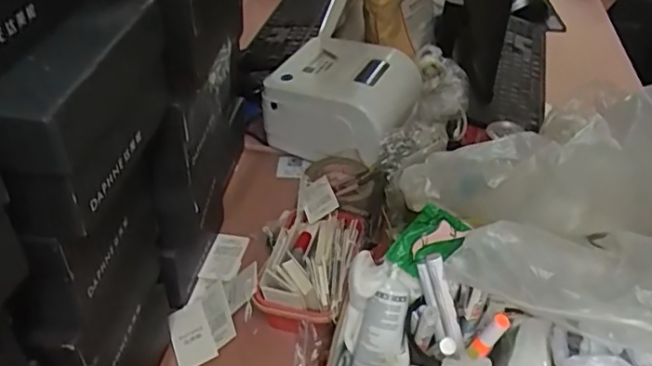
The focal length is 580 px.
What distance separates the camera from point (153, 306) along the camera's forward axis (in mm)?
576

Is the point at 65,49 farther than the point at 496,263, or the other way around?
the point at 496,263

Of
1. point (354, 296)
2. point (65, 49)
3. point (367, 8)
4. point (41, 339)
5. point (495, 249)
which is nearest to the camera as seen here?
point (65, 49)

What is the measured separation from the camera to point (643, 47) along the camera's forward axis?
1.768m

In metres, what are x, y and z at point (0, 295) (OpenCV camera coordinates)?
(-0.173, 0.060, 0.322)

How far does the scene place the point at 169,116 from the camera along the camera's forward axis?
48.7 cm

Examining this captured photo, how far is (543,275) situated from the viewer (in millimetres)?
469

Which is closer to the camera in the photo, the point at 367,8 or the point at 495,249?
the point at 495,249

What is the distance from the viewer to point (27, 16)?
350 millimetres

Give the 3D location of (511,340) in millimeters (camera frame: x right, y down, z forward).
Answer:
(175, 149, 536)

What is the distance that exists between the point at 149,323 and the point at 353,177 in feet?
1.131

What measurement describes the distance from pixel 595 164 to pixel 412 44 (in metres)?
0.549

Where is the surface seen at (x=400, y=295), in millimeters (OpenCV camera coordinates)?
(71, 107, 544)

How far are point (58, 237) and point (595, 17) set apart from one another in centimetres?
135.6

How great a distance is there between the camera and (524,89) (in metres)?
1.009

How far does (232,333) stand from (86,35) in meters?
0.360

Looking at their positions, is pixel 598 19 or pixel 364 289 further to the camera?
pixel 598 19

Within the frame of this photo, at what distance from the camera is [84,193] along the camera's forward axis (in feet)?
1.157

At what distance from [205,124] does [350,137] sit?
0.330 meters

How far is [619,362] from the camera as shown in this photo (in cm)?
47.0

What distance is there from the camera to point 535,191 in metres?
0.531

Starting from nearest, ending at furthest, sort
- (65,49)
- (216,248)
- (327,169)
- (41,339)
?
(65,49) < (41,339) < (216,248) < (327,169)

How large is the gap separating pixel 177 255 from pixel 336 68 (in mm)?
380
